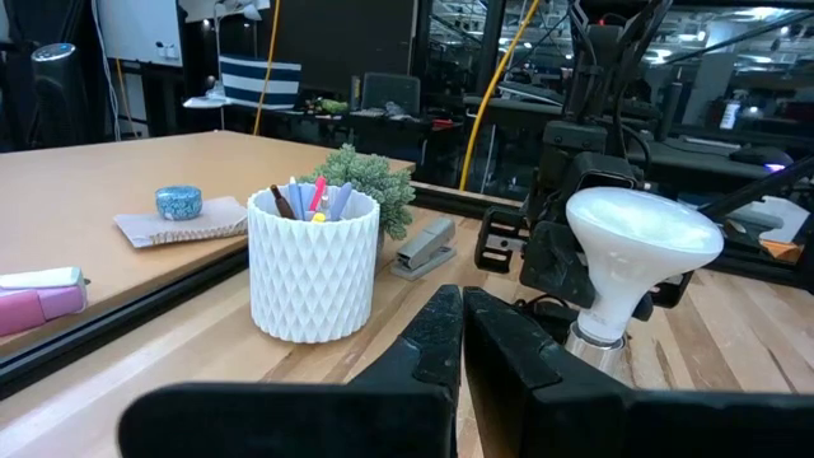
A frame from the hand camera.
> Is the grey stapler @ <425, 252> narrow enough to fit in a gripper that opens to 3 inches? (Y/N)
Y
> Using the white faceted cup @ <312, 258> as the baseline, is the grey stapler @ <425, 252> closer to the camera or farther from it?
farther
